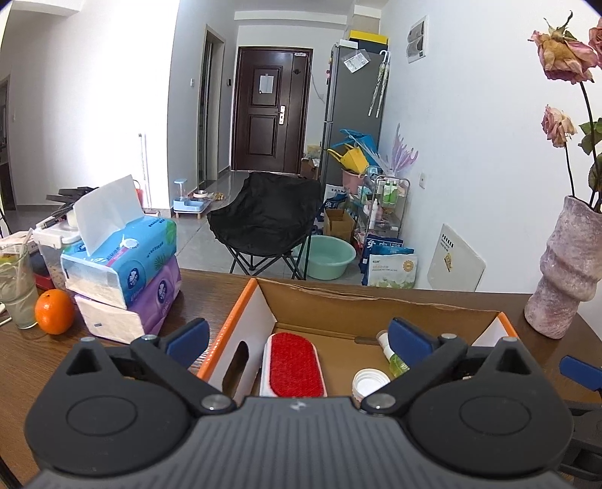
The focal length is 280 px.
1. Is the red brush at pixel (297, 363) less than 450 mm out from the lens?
yes
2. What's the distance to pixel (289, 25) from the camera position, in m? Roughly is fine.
roughly 3.34 m
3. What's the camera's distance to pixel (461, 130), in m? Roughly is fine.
roughly 1.13 m
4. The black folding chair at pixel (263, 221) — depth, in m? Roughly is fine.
roughly 1.57 m
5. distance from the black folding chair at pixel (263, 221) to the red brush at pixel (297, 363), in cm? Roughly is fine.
roughly 136 cm
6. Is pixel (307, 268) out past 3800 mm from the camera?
no
